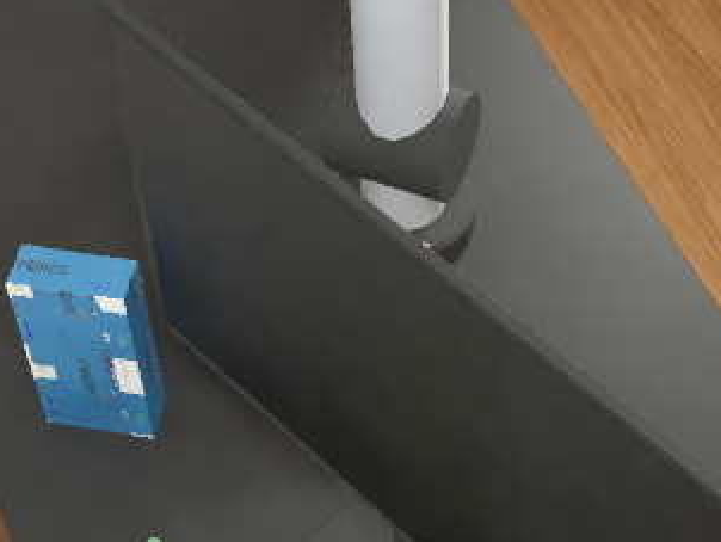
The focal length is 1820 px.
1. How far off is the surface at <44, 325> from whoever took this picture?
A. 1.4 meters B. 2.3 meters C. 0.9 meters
A
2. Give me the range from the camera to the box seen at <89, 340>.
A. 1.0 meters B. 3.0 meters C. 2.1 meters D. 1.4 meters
D
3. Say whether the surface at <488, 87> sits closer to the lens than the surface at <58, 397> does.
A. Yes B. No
B
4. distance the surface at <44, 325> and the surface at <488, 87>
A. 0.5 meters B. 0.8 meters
A
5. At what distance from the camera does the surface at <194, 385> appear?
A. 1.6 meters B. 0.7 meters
A
